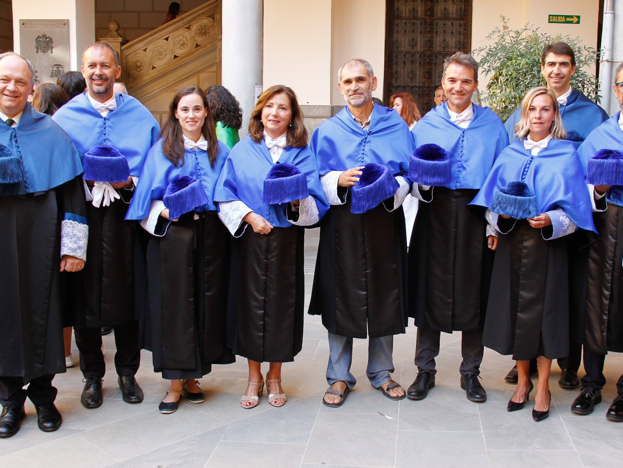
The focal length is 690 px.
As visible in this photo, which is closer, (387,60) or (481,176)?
(481,176)

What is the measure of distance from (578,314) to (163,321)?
2377mm

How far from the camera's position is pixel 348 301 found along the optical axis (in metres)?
4.00

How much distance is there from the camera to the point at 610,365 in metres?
4.82

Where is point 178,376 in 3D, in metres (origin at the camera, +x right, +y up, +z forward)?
(-0.75, -0.81, 3.93)

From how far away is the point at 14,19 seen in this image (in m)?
10.3

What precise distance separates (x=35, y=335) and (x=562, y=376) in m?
3.18

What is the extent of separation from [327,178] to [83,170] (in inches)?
51.8

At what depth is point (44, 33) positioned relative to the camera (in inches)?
405

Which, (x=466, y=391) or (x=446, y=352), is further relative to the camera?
(x=446, y=352)

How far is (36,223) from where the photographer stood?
362cm

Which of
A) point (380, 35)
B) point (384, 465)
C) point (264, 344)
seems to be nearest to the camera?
point (384, 465)

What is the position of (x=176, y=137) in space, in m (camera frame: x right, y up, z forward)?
(-0.75, 0.54, 3.89)

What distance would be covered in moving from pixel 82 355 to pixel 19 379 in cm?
49

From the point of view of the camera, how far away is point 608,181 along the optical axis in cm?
352

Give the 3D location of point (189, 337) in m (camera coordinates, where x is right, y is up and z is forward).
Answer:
(-0.68, -0.58, 3.90)

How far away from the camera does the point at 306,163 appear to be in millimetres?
3875

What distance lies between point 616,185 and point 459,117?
0.97 meters

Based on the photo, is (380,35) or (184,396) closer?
(184,396)

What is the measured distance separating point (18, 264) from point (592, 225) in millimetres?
3021

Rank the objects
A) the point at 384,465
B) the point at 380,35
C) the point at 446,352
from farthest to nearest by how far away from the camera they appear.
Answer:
the point at 380,35 > the point at 446,352 > the point at 384,465

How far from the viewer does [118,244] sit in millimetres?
3993

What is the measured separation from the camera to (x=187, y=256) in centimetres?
385
